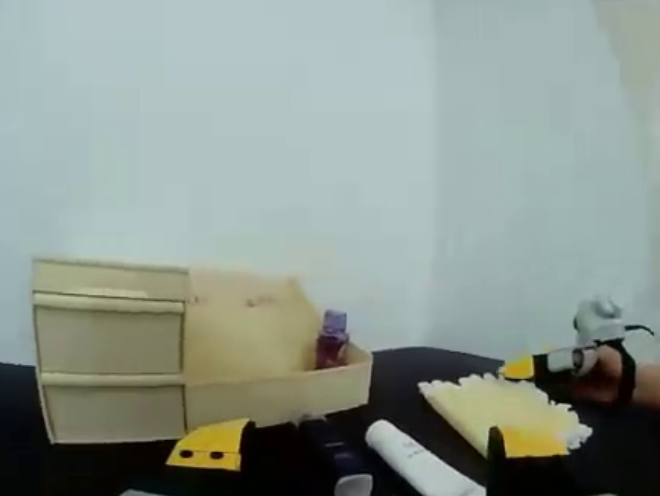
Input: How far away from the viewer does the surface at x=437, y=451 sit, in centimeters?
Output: 23.4
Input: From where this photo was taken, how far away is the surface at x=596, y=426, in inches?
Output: 8.9
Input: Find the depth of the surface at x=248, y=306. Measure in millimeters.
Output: 397
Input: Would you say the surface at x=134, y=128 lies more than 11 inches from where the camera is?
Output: yes
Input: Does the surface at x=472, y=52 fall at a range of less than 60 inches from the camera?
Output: yes
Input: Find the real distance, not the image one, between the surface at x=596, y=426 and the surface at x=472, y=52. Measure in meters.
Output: 0.896
